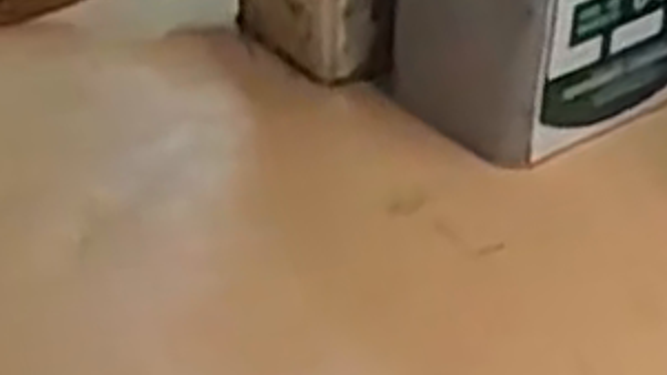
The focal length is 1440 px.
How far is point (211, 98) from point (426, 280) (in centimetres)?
18.6

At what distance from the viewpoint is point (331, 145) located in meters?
0.774

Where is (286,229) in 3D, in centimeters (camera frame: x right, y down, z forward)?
(-2.3, 2.0, 70.3)

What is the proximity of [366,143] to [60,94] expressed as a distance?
0.173 m

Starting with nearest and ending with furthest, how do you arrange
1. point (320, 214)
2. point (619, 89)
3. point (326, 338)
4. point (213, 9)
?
point (326, 338)
point (320, 214)
point (619, 89)
point (213, 9)

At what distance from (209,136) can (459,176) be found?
0.133 m

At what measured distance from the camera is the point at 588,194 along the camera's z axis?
0.759 metres

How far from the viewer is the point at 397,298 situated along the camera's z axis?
2.198 ft

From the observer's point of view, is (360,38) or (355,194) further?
(360,38)

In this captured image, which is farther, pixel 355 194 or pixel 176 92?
pixel 176 92

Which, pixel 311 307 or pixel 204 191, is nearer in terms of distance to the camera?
pixel 311 307

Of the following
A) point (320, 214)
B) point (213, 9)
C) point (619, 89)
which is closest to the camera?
point (320, 214)

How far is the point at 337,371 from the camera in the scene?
24.90 inches

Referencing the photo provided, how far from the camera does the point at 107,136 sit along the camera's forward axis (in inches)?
30.55

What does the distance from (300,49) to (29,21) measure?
0.550ft

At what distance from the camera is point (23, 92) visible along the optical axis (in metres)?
0.805

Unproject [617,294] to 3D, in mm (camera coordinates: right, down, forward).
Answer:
(131, 49, 687)

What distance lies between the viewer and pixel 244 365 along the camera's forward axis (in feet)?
2.056

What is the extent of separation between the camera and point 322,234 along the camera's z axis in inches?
27.50

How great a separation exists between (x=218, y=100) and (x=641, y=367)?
281 mm

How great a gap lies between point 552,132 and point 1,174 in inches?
11.49

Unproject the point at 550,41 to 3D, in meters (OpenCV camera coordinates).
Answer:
(0.106, -0.072, 0.718)

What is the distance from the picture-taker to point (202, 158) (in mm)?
746
